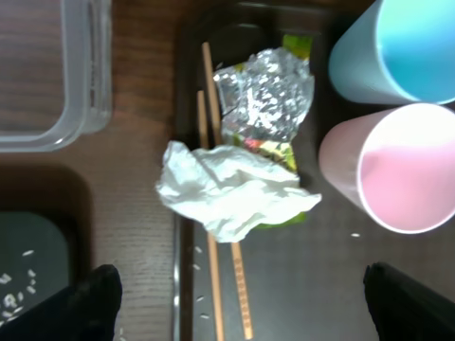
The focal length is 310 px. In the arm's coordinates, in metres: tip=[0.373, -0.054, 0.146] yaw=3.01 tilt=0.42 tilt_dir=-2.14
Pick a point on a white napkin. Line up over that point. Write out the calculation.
White napkin: pixel (226, 188)
Where the gripper would land: (210, 206)
Gap right in the picture ≈ 0.010 m
Gap up in the picture ≈ 0.012 m
Picture right, in the arm's axes = (cos(yaw), sin(yaw)) = (cos(3.01), sin(3.01)) = (-0.991, 0.131)
Picture up, in the arm's axes = (-sin(yaw), cos(yaw)) = (-0.131, -0.991)
Move = gap right × picture right + gap up × picture up = 0.010 × (-0.991, 0.131) + 0.012 × (-0.131, -0.991) = (-0.011, -0.011) m
New position = tip + move = (0.373, -0.054) + (-0.011, -0.011) = (0.362, -0.065) m
Length of the move = √((-0.011)² + (-0.011)²) = 0.016 m
Already lined up (within 0.02 m)? 0.016 < 0.02, so yes
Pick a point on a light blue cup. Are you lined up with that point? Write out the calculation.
Light blue cup: pixel (413, 53)
Where the gripper would land: (210, 206)
Gap right in the picture ≈ 0.146 m
Gap up in the picture ≈ 0.110 m
Picture right, in the arm's axes = (cos(yaw), sin(yaw)) = (cos(3.01), sin(3.01)) = (-0.991, 0.131)
Picture up, in the arm's axes = (-sin(yaw), cos(yaw)) = (-0.131, -0.991)
Move = gap right × picture right + gap up × picture up = 0.146 × (-0.991, 0.131) + 0.110 × (-0.131, -0.991) = (-0.159, -0.090) m
New position = tip + move = (0.373, -0.054) + (-0.159, -0.090) = (0.214, -0.144) m
Length of the move = √((-0.159)² + (-0.090)²) = 0.183 m
Lined up (within 0.02 m)? 0.183 ≥ 0.02, so no
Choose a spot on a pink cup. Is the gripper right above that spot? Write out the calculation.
Pink cup: pixel (398, 154)
Where the gripper would land: (210, 206)
Gap right in the picture ≈ 0.127 m
Gap up in the picture ≈ 0.036 m
Picture right, in the arm's axes = (cos(yaw), sin(yaw)) = (cos(3.01), sin(3.01)) = (-0.991, 0.131)
Picture up, in the arm's axes = (-sin(yaw), cos(yaw)) = (-0.131, -0.991)
Move = gap right × picture right + gap up × picture up = 0.127 × (-0.991, 0.131) + 0.036 × (-0.131, -0.991) = (-0.131, -0.019) m
New position = tip + move = (0.373, -0.054) + (-0.131, -0.019) = (0.242, -0.073) m
Length of the move = √((-0.131)² + (-0.019)²) = 0.132 m
Lined up (within 0.02 m)? 0.132 ≥ 0.02, so no
